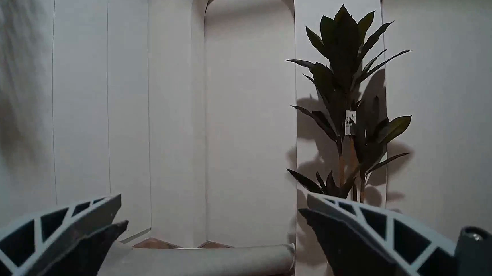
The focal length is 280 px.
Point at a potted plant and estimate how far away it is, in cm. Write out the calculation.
Position in the image: (342, 42)
Opposite edges: (348, 12), (349, 193)
Size in the image = √((349 − 348)² + (193 − 12)²) = 181 px
True size ≈ 85.6 cm
Distance from the camera = focal length × true size / size in the image = 280 × 85.6 / 181 = 132.4 cm
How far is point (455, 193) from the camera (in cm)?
136.1
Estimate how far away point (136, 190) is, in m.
2.165
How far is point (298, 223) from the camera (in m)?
1.645
